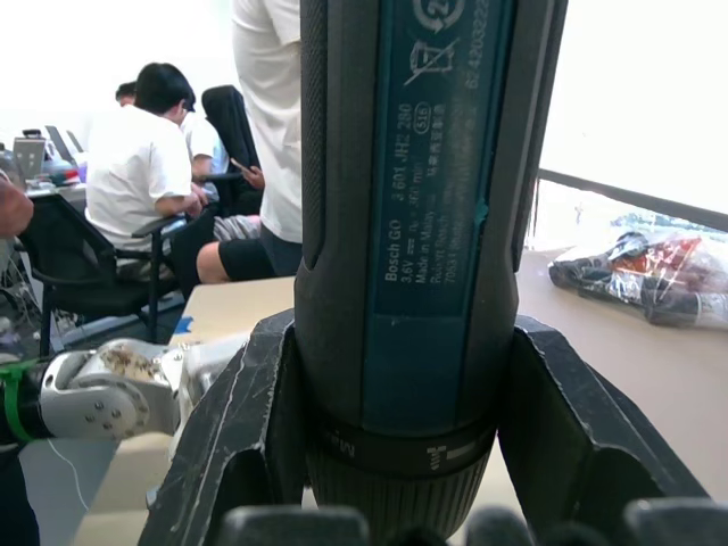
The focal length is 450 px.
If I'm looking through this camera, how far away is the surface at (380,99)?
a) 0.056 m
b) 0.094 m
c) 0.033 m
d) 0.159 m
a) 0.056 m
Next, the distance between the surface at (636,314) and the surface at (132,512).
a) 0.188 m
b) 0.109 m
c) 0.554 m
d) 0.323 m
c) 0.554 m
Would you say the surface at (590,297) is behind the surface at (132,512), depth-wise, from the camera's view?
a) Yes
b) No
a) Yes
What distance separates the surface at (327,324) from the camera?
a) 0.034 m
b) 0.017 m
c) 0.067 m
c) 0.067 m
